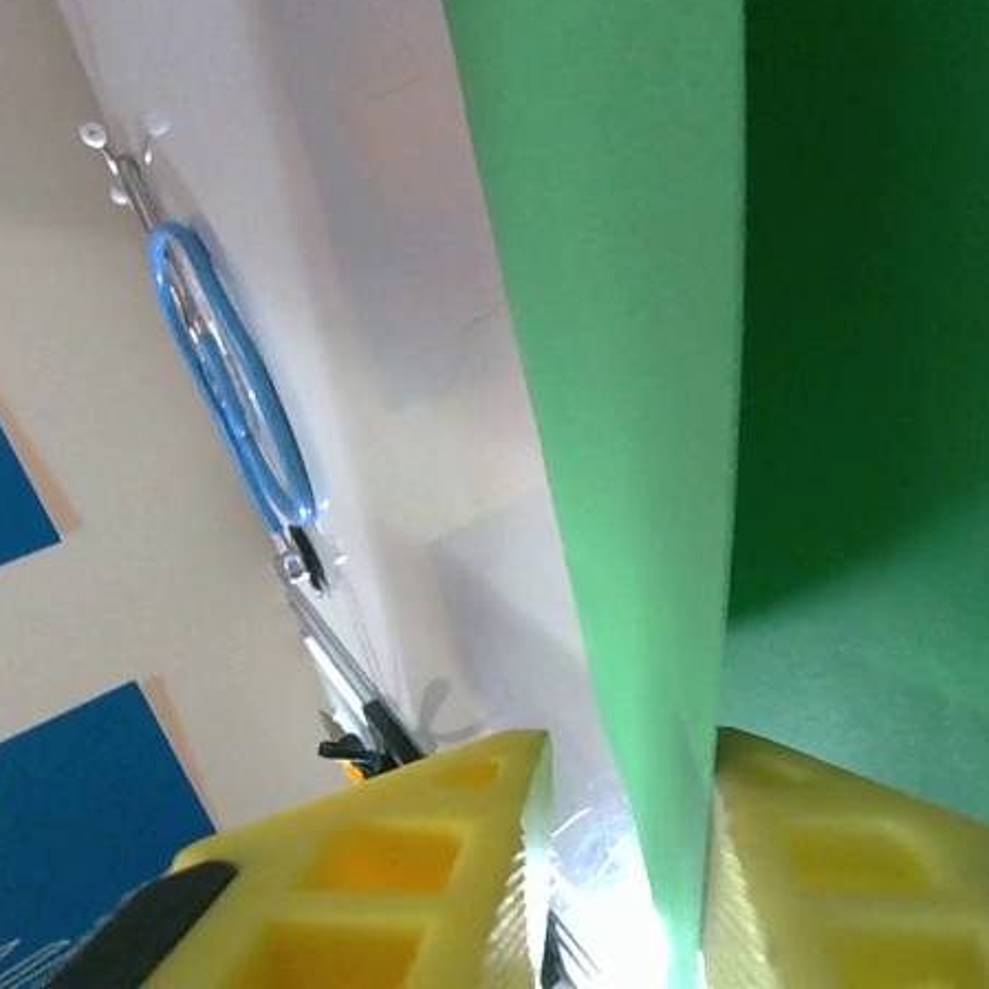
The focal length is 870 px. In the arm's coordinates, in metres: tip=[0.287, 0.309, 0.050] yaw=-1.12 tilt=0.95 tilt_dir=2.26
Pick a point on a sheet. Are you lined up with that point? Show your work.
Sheet: pixel (637, 373)
Spot straight below the gripper: (852, 619)
Offset right in the picture ~ -0.029 m
Offset up in the picture ~ 0.026 m
Picture right, in the arm's axes = (cos(yaw), sin(yaw)) = (cos(-1.12), sin(-1.12)) = (0.436, -0.900)
Picture up, in the arm's axes = (-sin(yaw), cos(yaw)) = (0.900, 0.436)
Move = offset right * picture right + offset up * picture up = -0.029 * (0.436, -0.900) + 0.026 * (0.900, 0.436) = (0.011, 0.037) m
Target = tip + move = (0.287, 0.309) + (0.011, 0.037) = (0.298, 0.346) m
Length of the move = sqrt(0.011**2 + 0.037**2) = 0.039 m
Lined up (within 0.02 m)? 0.039 >= 0.02, so no
